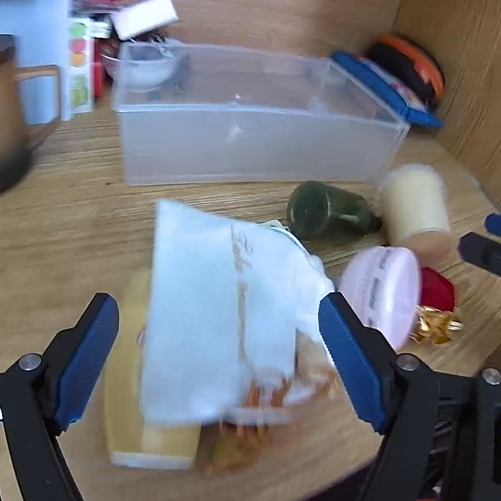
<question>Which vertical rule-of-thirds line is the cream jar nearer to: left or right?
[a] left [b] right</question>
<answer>[b]</answer>
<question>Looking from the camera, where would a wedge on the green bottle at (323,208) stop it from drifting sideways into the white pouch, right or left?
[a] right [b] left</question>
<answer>[b]</answer>
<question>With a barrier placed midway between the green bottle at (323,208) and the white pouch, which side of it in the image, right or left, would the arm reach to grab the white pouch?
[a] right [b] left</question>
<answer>[b]</answer>
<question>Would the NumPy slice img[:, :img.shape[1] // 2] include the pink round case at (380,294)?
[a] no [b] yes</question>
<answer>[a]</answer>
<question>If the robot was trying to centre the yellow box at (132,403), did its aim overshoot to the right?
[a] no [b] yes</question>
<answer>[b]</answer>
